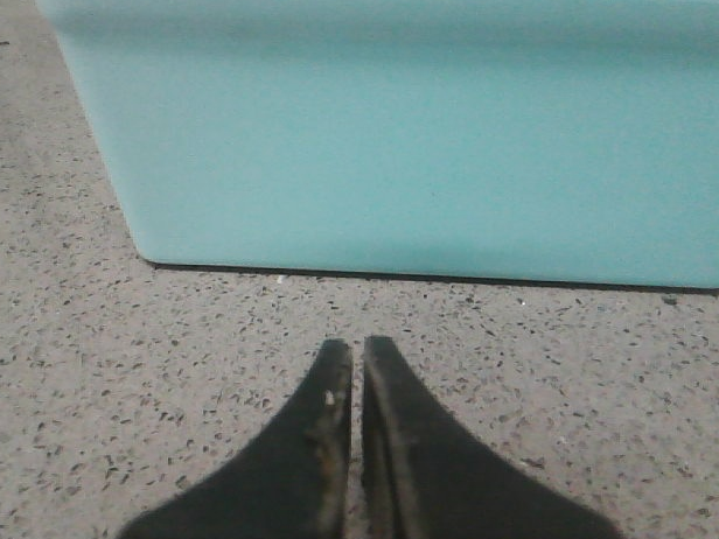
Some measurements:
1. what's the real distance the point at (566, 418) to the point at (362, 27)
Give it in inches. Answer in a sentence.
The distance of the point at (566, 418) from the point at (362, 27) is about 4.9 in.
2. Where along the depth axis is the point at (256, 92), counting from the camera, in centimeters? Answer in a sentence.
In camera coordinates, the point at (256, 92) has a depth of 16.8 cm.
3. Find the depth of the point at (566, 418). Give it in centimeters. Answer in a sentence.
The estimated depth of the point at (566, 418) from the camera is 16.9 cm.
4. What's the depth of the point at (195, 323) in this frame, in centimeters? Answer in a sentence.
From the lens, the point at (195, 323) is about 19.6 cm away.
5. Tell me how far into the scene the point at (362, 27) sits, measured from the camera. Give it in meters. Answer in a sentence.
Relative to the camera, the point at (362, 27) sits at a depth of 0.154 m.
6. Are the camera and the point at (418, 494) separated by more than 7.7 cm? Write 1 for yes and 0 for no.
0
